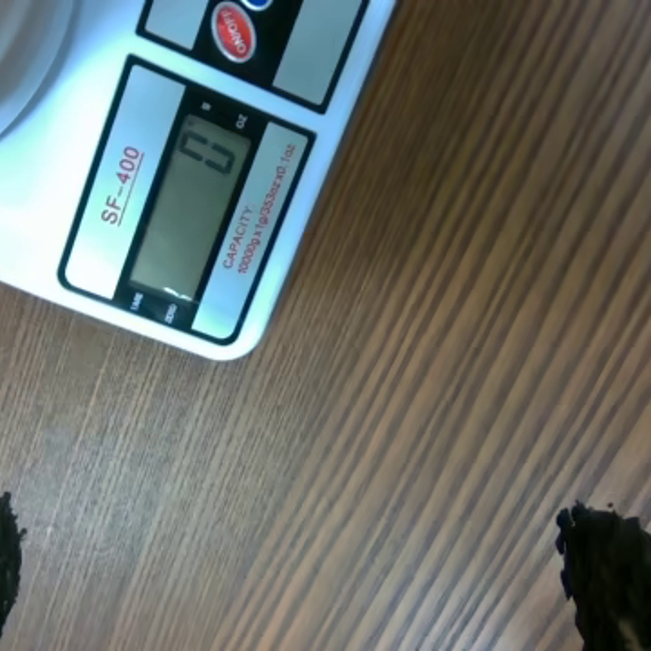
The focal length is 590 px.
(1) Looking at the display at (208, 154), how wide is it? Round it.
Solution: I'd estimate 2 centimetres.
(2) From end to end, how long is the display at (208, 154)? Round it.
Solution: Probably 5 centimetres.
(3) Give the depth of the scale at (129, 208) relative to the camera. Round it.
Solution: Depth: 17 centimetres.
